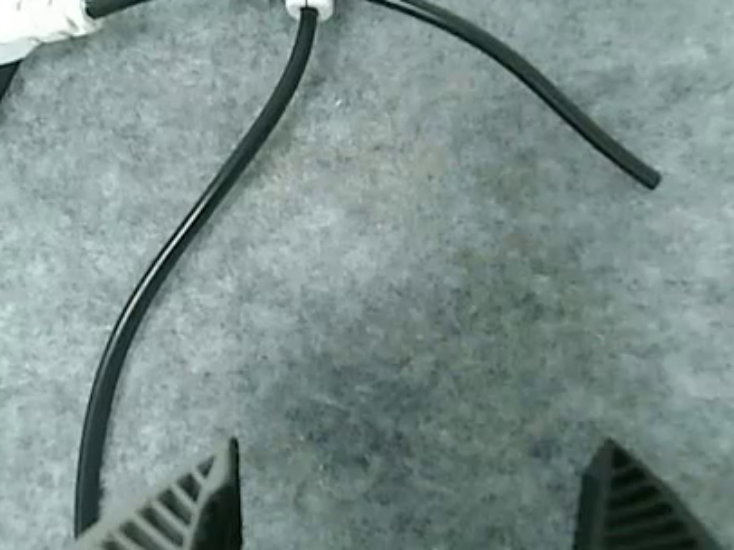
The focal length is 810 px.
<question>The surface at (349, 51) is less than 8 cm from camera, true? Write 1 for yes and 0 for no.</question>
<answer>0</answer>
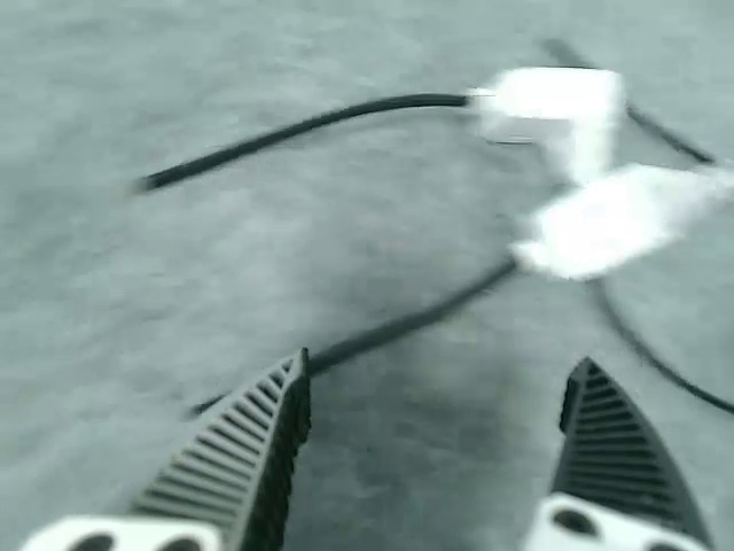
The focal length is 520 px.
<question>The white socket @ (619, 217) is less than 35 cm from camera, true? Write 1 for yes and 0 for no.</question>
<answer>1</answer>
